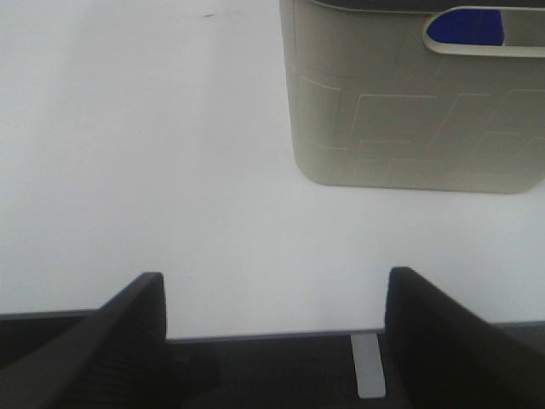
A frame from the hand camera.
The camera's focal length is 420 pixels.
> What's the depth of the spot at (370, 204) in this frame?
It's 37.0 cm away.
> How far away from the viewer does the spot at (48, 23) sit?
Its depth is about 49.4 cm.
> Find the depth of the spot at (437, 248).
Maybe 34.8 cm.
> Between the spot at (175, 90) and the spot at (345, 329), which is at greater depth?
That's the spot at (175, 90).
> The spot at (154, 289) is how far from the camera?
10.8 cm.
